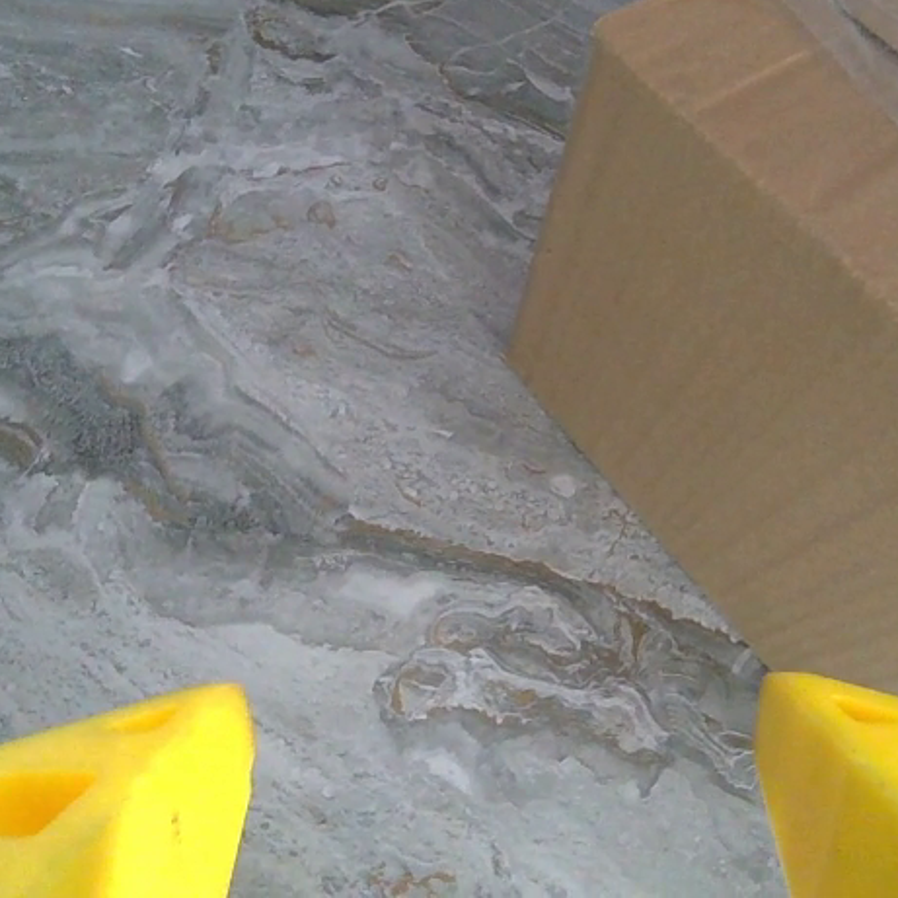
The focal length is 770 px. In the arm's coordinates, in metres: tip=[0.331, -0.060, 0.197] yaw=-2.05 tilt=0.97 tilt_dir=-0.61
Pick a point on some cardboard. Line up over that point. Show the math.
Cardboard: pixel (826, 367)
Where the gripper would land: (395, 806)
Offset right in the image ~ 0.089 m
Offset up in the image ~ 0.090 m
Image right, in the arm's axes = (cos(yaw), sin(yaw)) = (cos(-2.05), sin(-2.05)) = (-0.461, -0.887)
Image up, in the arm's axes = (-sin(yaw), cos(yaw)) = (0.887, -0.461)
Move = offset right * image right + offset up * image up = 0.089 * (-0.461, -0.887) + 0.090 * (0.887, -0.461) = (0.039, -0.120) m
New position = tip + move = (0.331, -0.060) + (0.039, -0.120) = (0.370, -0.180) m
Distance to move = sqrt(0.039**2 + (-0.120)**2) = 0.126 m
Already lined up (within 0.02 m)? 0.126 >= 0.02, so no
